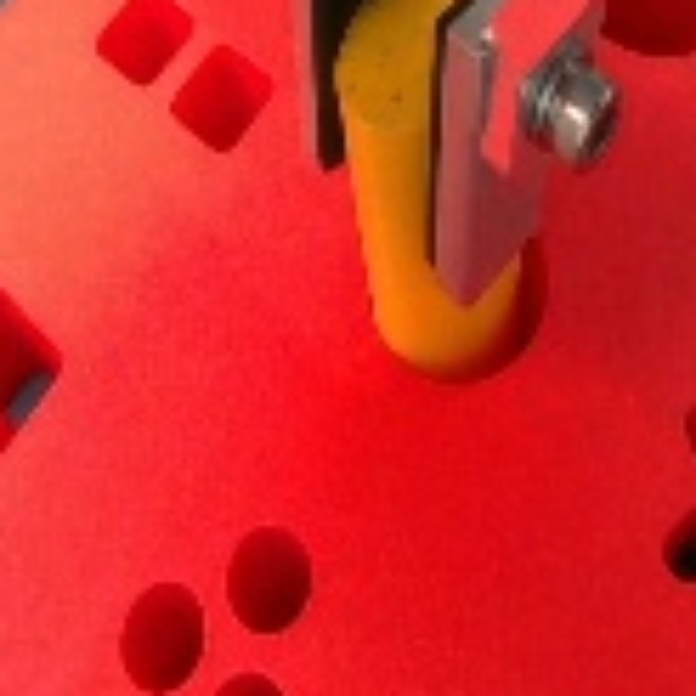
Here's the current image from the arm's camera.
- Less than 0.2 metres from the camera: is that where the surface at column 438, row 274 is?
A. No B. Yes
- B.
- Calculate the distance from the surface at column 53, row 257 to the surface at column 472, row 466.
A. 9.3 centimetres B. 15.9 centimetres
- A.
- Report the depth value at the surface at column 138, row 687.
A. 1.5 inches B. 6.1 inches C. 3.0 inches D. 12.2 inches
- B.
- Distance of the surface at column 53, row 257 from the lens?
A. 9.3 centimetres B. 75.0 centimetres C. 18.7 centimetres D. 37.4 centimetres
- C.
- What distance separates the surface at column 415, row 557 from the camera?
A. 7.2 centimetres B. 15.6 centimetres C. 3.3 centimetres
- B.
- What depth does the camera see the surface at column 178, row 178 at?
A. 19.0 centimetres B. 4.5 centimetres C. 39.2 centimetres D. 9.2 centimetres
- A.
